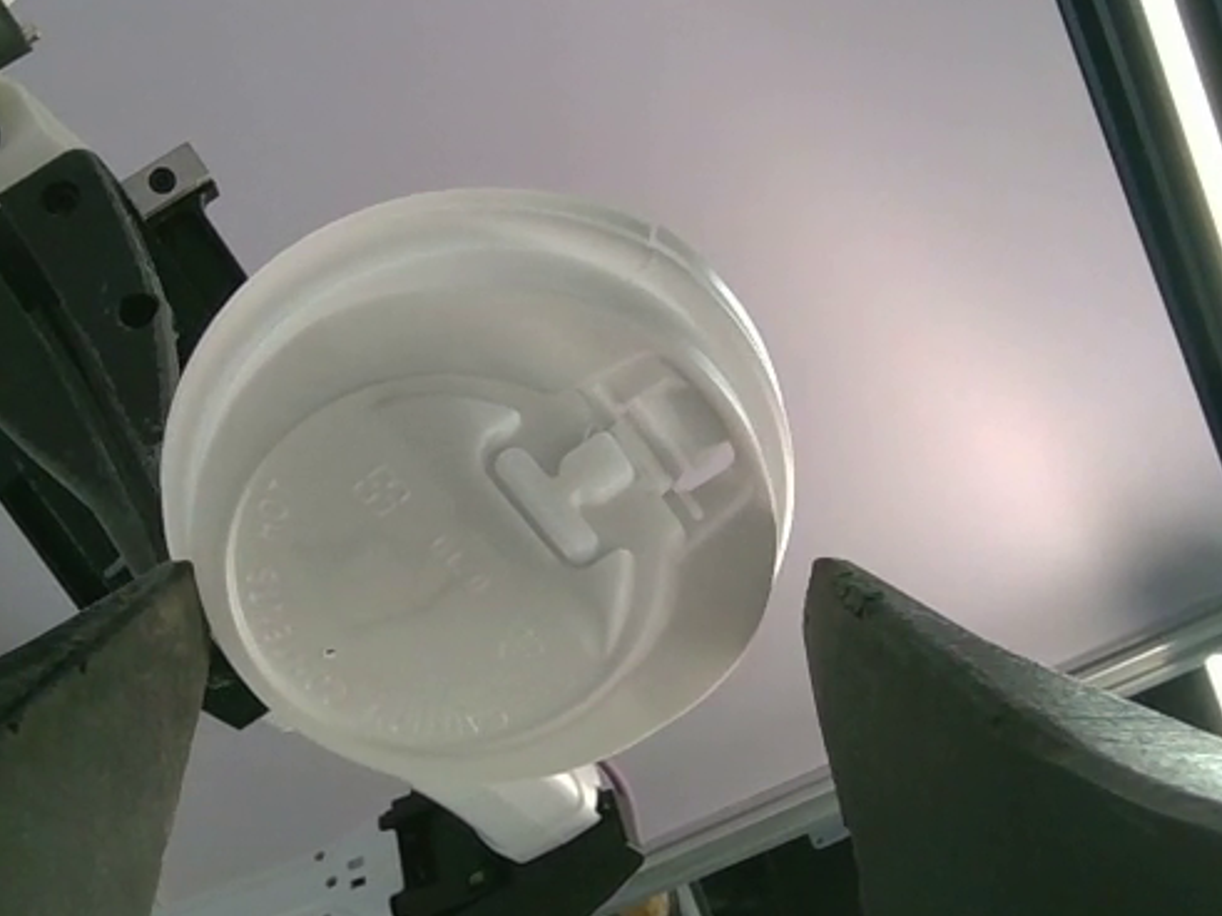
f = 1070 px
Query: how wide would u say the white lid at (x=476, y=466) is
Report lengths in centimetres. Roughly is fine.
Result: 8
